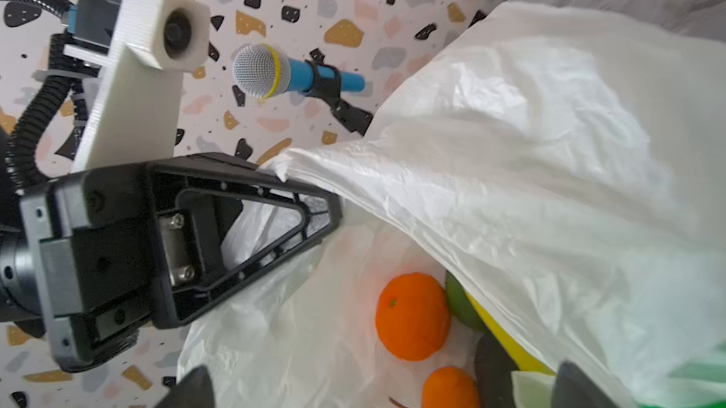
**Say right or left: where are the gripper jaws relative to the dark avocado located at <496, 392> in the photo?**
left

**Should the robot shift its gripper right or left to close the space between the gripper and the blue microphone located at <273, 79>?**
left

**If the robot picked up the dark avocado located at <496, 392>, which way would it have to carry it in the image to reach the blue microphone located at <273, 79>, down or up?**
up

